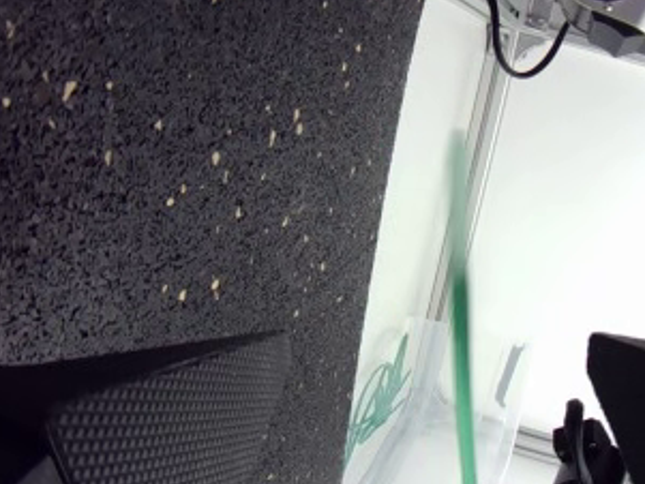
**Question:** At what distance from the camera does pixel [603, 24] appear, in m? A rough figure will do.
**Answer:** 0.23 m

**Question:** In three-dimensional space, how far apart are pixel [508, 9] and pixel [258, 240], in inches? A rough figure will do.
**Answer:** 18 in

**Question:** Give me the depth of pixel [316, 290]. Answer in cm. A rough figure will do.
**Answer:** 32 cm

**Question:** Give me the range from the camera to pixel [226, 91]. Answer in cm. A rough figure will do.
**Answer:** 18 cm

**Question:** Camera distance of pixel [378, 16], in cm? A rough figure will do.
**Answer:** 27 cm

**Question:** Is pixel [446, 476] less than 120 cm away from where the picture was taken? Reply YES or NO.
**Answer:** YES

